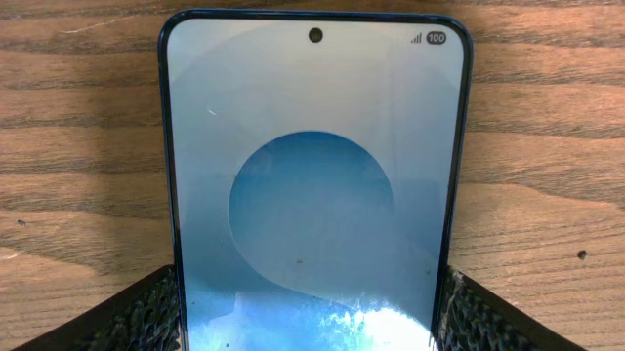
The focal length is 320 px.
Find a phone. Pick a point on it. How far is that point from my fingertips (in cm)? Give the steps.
Where the fingertips would meet: pixel (311, 288), depth: about 9.5 cm
Phone: pixel (315, 97), depth: about 7.5 cm
Forward = object depth - fingertip depth = 7.5 - 9.5 = -2.0 cm
Right of the fingertips: about 0.1 cm
Down from the fingertips: about -5.2 cm
Distance = sqrt(forward^2 + right^2 + down^2) = sqrt((-2.0)^2 + 0.1^2 + (-5.2)^2) = 5.6 cm
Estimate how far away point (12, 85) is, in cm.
8.3
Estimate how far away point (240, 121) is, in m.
0.08
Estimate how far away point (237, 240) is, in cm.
8.4
